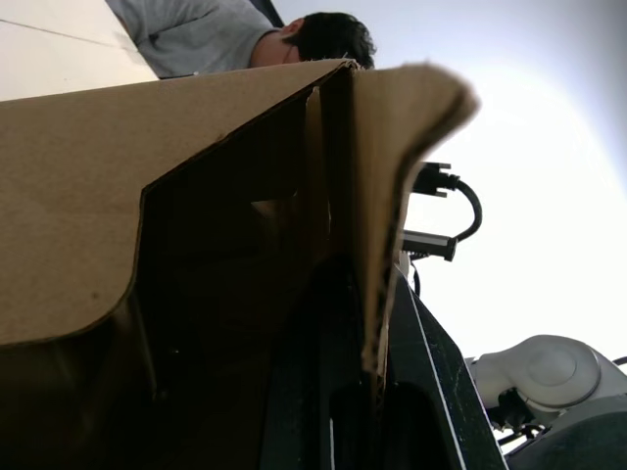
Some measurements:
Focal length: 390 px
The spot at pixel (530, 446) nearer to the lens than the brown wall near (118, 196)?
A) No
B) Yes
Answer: A)
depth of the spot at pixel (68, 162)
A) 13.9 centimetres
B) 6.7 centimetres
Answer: B)
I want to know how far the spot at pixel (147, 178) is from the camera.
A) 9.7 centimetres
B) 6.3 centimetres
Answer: B)
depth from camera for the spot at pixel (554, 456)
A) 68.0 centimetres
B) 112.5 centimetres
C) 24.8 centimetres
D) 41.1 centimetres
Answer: C)
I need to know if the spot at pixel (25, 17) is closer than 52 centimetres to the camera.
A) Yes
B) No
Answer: A)
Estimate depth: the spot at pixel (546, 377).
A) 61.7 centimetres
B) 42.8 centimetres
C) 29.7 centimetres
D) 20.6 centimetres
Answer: C)
